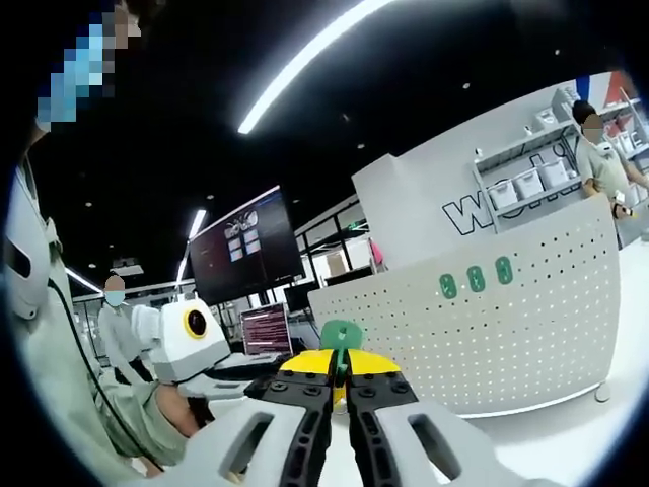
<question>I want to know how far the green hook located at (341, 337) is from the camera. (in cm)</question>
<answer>12 centimeters</answer>
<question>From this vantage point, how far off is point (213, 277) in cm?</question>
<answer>82 centimeters</answer>
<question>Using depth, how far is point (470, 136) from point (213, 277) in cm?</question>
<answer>309 centimeters</answer>
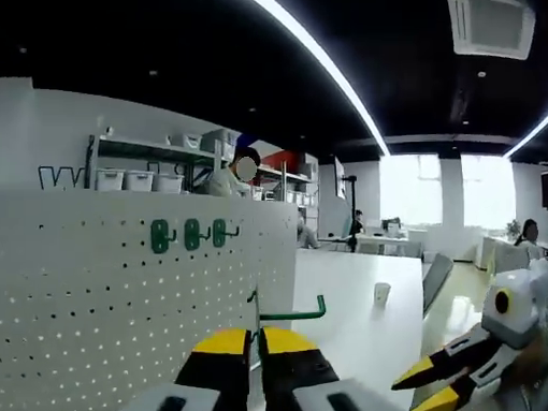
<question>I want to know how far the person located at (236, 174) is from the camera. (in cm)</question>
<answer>186 centimeters</answer>
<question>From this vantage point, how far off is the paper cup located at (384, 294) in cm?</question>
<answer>75 centimeters</answer>
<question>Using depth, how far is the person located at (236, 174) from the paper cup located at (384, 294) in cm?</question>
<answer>145 centimeters</answer>
